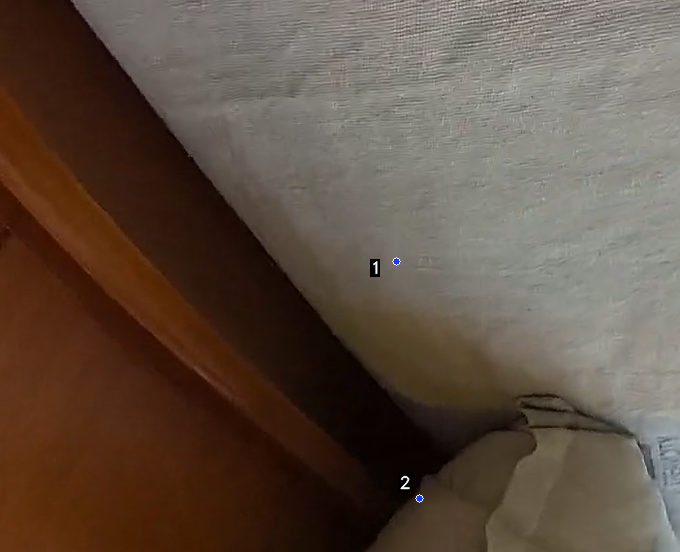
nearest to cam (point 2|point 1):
Point 1.
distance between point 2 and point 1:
0.192 m.
